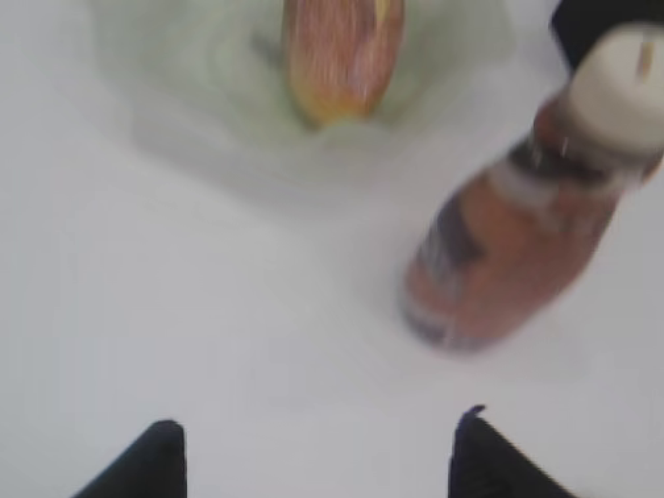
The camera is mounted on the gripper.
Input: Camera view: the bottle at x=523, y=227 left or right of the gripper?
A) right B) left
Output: A
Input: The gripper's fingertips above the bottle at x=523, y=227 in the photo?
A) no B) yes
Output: A
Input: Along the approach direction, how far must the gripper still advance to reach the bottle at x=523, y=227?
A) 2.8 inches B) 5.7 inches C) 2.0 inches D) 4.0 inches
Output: D
